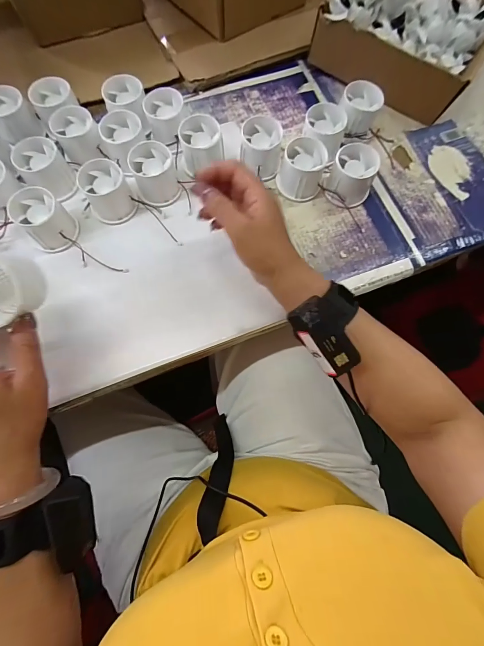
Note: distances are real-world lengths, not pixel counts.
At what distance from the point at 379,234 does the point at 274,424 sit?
11.29 inches

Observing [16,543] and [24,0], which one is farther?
[24,0]

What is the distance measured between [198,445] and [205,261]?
30.5cm

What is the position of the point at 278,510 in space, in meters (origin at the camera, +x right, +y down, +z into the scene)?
(0.038, 0.198, 0.334)

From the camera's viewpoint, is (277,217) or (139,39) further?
(139,39)

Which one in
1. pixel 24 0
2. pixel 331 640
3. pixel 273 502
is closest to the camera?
pixel 331 640

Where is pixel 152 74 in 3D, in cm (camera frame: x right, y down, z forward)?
(-13.1, -36.7, 46.5)

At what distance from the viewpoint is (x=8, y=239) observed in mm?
389

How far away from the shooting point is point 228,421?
0.469 metres

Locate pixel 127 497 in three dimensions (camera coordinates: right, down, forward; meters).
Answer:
(-0.158, 0.239, 0.433)

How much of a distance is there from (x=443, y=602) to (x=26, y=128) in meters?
0.602

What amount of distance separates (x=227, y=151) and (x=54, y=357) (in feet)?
1.095

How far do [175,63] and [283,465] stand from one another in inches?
23.01

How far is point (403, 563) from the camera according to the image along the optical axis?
194 mm

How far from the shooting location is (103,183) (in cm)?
36.9

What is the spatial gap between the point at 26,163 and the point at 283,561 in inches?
19.04

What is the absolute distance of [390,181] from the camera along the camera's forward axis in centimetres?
42.0

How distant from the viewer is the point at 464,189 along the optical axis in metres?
0.425

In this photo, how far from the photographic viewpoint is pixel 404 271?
38.7 centimetres

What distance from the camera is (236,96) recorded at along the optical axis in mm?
458

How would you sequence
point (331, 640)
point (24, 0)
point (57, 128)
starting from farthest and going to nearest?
point (24, 0) > point (57, 128) > point (331, 640)

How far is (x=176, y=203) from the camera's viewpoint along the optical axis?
40.1cm

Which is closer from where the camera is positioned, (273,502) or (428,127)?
(273,502)
